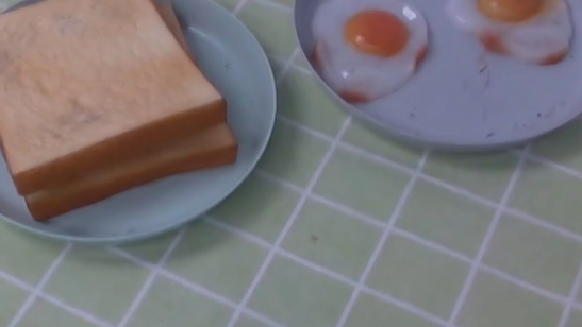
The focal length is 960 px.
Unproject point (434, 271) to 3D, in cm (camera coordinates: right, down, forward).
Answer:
(7.3, 5.5, 49.8)

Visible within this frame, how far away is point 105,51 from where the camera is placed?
515 millimetres

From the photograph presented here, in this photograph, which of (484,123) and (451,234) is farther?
(484,123)

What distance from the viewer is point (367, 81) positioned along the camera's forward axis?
0.560 meters

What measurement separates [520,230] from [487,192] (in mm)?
27

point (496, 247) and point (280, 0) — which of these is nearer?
point (496, 247)

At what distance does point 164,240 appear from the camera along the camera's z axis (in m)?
0.499

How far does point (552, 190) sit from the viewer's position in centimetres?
53.0

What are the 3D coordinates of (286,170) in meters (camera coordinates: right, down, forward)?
(-0.002, 0.004, 0.529)

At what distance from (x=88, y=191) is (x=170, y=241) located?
0.164ft

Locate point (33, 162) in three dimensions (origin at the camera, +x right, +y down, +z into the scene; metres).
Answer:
(-0.126, 0.000, 0.465)

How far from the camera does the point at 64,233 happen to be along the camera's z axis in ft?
1.624

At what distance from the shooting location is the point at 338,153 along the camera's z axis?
53.7 centimetres

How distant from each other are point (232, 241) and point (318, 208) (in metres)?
0.050

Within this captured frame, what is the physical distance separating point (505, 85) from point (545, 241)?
4.05 inches

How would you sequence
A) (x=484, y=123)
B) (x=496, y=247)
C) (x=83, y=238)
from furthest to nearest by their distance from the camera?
(x=484, y=123)
(x=496, y=247)
(x=83, y=238)

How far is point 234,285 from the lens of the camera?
0.486m

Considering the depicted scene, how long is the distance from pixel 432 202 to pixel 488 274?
50 millimetres

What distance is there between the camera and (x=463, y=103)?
1.833 ft

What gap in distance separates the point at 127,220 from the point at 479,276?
18.3cm

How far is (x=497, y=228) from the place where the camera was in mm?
514

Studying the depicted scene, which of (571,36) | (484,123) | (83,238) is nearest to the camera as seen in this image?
(83,238)

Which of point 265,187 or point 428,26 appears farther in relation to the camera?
point 428,26
